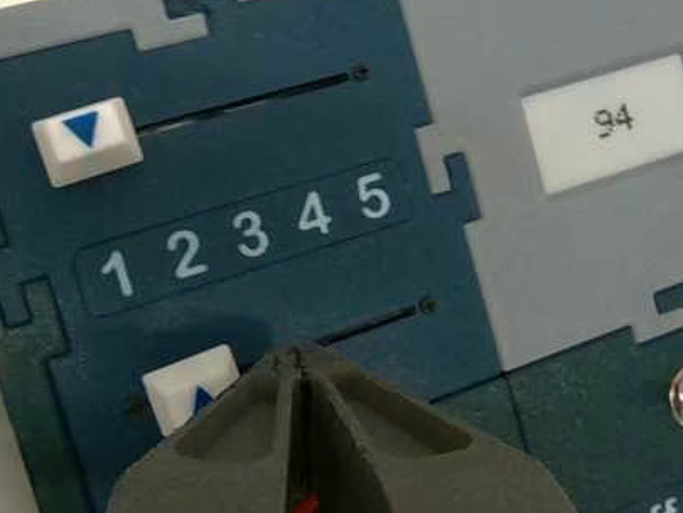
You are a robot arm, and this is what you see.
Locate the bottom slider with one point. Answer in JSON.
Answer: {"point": [191, 388]}
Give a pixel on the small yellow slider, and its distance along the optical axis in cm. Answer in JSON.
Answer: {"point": null, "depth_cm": null}
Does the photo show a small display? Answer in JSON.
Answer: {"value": true}
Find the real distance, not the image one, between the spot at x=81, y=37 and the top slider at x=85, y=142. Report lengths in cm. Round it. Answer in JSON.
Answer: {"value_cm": 3}
